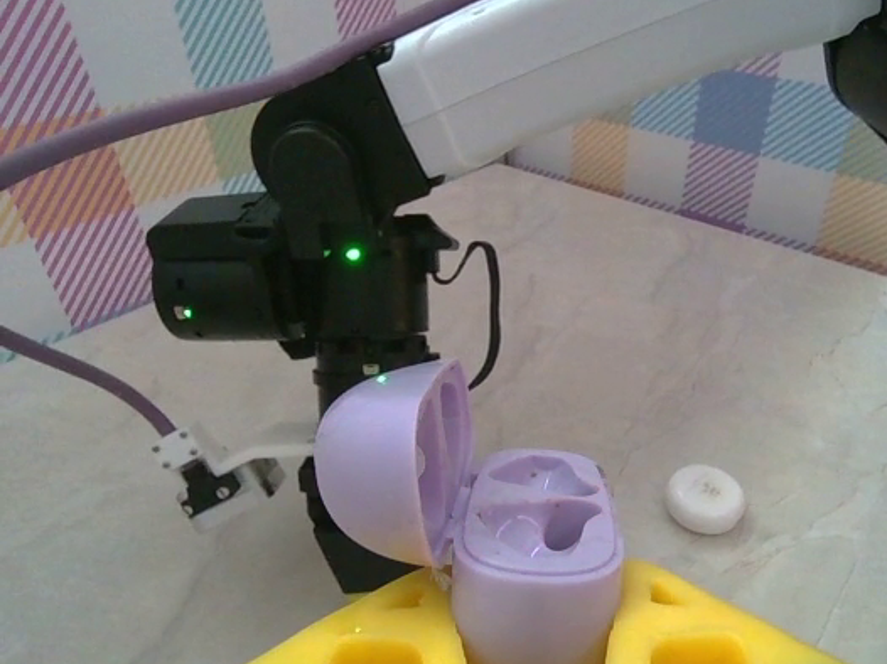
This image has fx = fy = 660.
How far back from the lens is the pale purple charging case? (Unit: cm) Approximately 8.6 cm.
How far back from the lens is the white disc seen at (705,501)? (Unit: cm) Approximately 40.4 cm.
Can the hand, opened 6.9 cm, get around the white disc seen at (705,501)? Yes.
